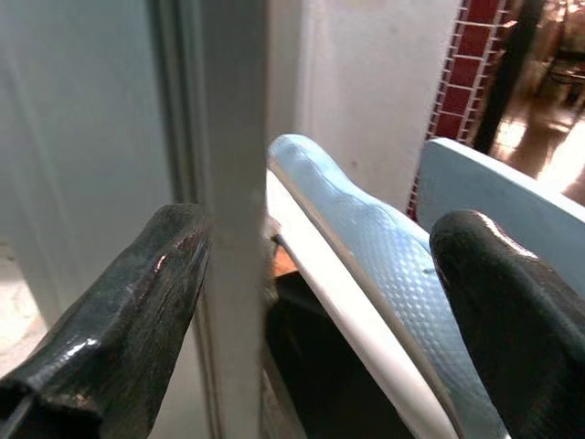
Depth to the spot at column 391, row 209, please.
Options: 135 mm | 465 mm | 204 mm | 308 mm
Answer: 308 mm
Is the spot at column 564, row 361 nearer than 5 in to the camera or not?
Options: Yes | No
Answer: Yes
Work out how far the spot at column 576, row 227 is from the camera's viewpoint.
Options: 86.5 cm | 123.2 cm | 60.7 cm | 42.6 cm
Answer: 42.6 cm
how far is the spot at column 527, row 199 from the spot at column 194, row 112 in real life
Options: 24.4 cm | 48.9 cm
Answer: 48.9 cm
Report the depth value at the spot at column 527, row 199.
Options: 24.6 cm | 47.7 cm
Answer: 47.7 cm
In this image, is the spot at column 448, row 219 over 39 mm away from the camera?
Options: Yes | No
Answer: Yes
